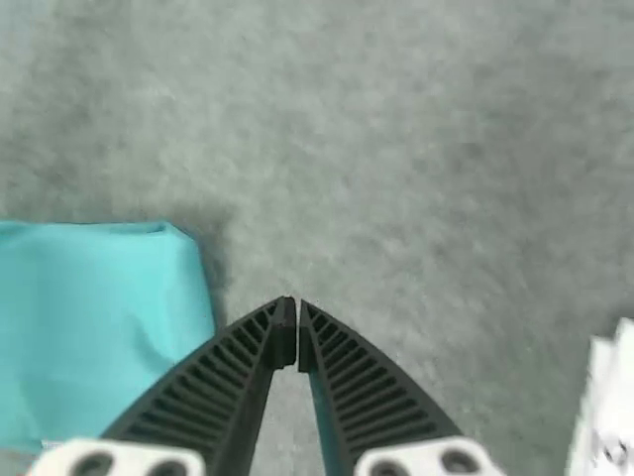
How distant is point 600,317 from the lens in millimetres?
276

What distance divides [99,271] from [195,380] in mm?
241

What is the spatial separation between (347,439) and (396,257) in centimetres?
21.4

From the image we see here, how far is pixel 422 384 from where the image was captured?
283 mm

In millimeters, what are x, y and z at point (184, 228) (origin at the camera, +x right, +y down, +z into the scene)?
(-87, -4, 303)

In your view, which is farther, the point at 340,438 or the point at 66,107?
the point at 66,107

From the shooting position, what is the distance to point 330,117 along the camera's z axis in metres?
0.297

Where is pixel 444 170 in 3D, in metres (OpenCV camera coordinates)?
(0.084, -0.041, 0.289)

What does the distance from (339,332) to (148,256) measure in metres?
0.216

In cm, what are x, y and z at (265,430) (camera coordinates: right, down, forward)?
(-3.1, 12.6, 29.0)

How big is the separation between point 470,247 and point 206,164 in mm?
181

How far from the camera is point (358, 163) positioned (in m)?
0.294

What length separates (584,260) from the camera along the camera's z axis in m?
0.279

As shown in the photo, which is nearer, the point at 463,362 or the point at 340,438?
the point at 340,438

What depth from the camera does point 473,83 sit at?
29.0 centimetres

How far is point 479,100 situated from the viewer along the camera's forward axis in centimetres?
28.9

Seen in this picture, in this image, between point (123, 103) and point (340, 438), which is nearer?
point (340, 438)

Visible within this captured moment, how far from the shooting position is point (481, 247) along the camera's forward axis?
284 mm

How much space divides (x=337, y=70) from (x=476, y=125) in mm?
97

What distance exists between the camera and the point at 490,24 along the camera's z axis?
0.291 meters

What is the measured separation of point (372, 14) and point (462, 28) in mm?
58
